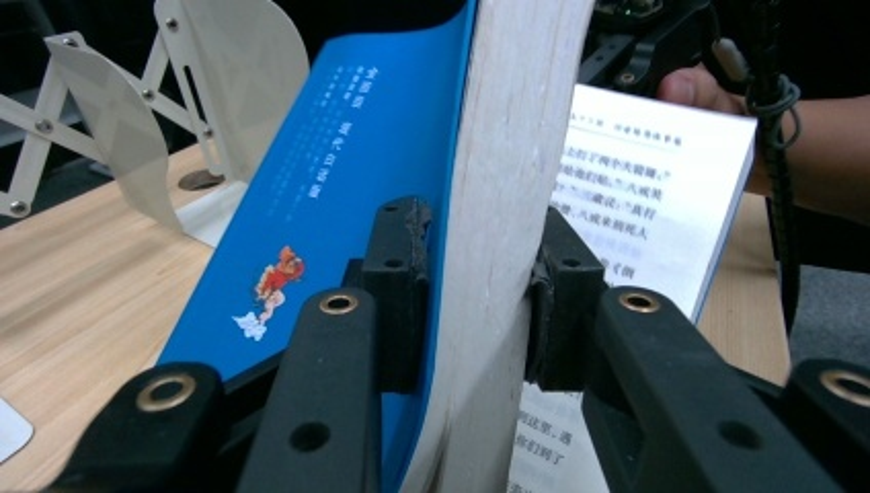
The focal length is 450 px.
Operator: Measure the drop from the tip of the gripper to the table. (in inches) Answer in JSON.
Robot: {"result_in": 5.8}
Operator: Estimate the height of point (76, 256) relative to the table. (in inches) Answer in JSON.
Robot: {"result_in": 0.0}
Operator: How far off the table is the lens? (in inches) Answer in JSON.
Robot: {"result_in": 8.5}
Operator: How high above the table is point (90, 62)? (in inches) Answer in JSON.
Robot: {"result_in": 5.6}
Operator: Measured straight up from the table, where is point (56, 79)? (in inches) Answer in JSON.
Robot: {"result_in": 5.0}
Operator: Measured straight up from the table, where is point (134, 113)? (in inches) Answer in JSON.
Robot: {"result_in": 4.5}
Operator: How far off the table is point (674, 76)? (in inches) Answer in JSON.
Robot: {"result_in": 6.2}
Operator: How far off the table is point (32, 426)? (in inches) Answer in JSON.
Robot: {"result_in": 0.0}
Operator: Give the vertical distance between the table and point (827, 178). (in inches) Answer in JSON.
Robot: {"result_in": 3.3}
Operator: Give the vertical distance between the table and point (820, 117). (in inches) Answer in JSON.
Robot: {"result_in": 4.6}
